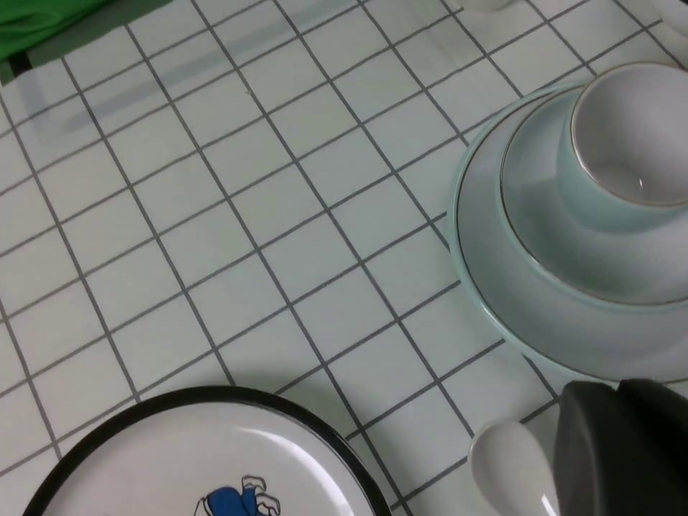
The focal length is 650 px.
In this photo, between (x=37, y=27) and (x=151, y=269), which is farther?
(x=37, y=27)

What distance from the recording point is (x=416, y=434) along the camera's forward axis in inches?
13.25

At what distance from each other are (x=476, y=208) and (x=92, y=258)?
0.228 metres

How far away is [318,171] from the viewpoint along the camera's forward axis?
0.402m

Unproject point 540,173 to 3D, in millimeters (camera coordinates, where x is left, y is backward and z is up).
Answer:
(-111, -366, 48)

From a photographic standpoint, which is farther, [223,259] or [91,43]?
[91,43]

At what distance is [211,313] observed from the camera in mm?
371

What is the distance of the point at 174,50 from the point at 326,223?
168mm

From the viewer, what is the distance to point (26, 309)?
1.245 ft

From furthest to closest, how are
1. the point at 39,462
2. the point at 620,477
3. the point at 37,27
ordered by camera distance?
the point at 37,27 > the point at 39,462 > the point at 620,477

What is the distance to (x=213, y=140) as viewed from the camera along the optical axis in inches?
16.34

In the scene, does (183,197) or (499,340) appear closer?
(499,340)

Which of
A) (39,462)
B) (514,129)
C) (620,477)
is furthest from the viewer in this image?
(514,129)

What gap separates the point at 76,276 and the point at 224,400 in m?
0.128

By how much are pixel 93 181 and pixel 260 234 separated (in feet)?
0.372

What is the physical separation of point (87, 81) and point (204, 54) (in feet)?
0.260

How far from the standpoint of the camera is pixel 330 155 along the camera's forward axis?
0.405 metres

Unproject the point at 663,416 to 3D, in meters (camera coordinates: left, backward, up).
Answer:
(-0.050, -0.100, -0.025)

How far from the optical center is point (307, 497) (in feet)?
1.051

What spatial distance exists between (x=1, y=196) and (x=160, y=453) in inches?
7.81

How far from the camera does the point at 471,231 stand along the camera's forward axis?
36.3 cm

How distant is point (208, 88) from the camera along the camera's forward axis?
0.430 m

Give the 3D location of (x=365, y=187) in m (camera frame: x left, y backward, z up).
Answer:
(-0.013, -0.395, 0.043)
